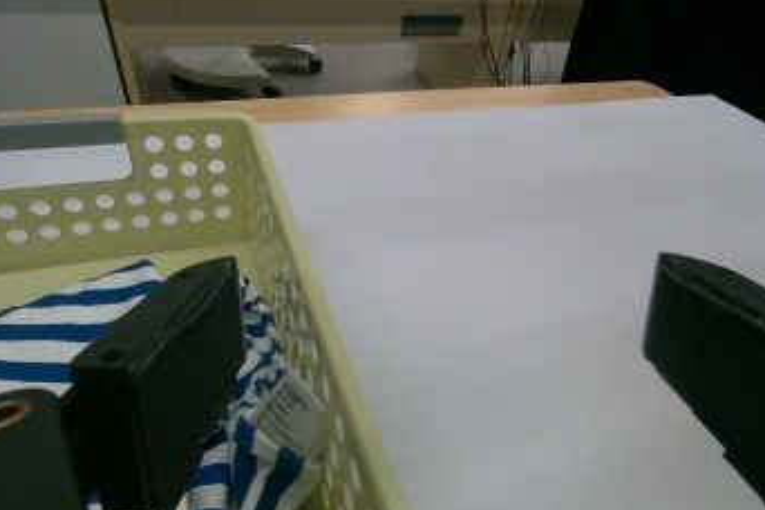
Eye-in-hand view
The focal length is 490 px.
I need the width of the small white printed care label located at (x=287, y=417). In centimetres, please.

2.4 centimetres

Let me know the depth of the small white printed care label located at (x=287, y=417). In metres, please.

0.168 metres

